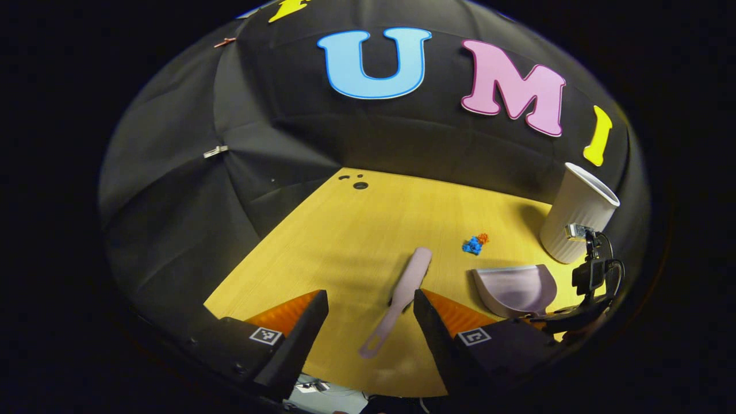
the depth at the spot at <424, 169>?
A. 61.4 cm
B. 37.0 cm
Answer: A.
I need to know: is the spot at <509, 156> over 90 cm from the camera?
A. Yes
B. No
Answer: B.
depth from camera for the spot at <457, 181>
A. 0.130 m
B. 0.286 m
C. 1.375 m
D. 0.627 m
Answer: D.
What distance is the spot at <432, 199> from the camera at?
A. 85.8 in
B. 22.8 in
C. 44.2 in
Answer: B.
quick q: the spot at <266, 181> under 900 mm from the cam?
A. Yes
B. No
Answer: A.
